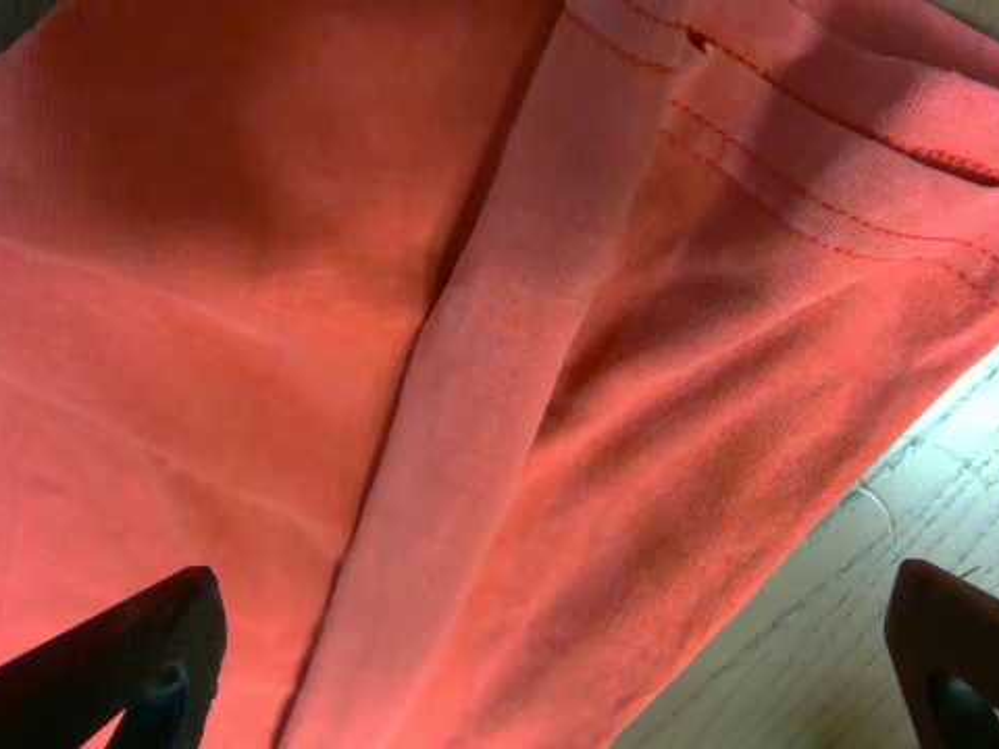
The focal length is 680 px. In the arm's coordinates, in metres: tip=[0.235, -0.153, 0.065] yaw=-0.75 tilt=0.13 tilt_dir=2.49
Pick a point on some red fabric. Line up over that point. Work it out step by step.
Red fabric: at (442, 333)
Spot straight below the gripper: (593, 384)
Error right in the image ≈ -0.034 m
Error up in the image ≈ 0.013 m
Image right, in the arm's axes = (cos(yaw), sin(yaw)) = (cos(-0.75), sin(-0.75)) = (0.732, -0.682)
Image up, in the arm's axes = (-sin(yaw), cos(yaw)) = (0.682, 0.732)
Move = error right × image right + error up × image up = -0.034 × (0.732, -0.682) + 0.013 × (0.682, 0.732) = (-0.016, 0.033) m
Target = tip + move = (0.235, -0.153) + (-0.016, 0.033) = (0.219, -0.120) m
Distance to move = √((-0.016)² + 0.033²) = 0.037 m
Lined up to begin with (within 0.02 m)? 0.037 ≥ 0.02, so no
